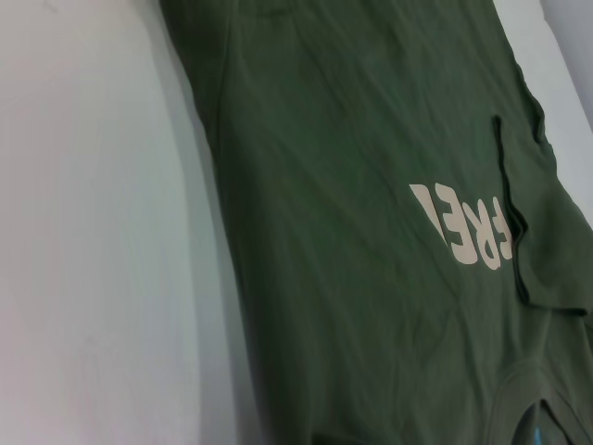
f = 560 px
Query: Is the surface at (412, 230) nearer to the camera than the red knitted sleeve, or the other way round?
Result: I can't answer that: there isn't a red knitted sleeve in the photo.
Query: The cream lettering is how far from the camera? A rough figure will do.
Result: From the viewpoint of this photo, the cream lettering is 376 millimeters away.
